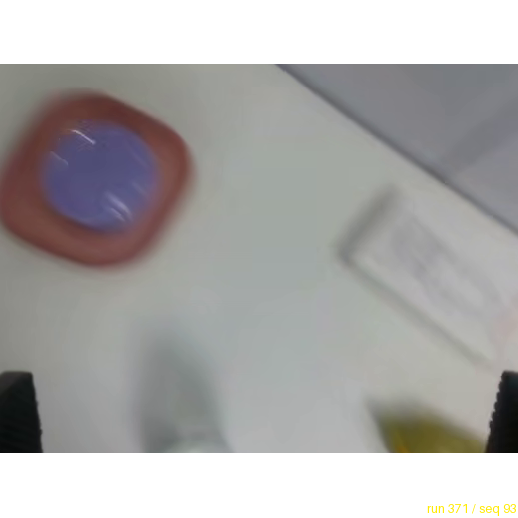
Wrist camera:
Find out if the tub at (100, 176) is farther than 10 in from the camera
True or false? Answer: true
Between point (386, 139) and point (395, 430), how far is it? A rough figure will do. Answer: 9 in
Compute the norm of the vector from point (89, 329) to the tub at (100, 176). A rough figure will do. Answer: 5 in
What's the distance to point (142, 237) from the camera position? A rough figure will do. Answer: 18 in
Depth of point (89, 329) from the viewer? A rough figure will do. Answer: 18 in
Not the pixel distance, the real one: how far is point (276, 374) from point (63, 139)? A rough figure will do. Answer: 10 in
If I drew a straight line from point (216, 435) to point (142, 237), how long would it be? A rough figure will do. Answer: 6 in
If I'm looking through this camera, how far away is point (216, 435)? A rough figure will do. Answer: 18 in
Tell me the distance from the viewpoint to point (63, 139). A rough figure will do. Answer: 19 in
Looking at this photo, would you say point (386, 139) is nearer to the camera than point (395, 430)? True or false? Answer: false
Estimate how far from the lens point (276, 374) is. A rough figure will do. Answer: 18 in
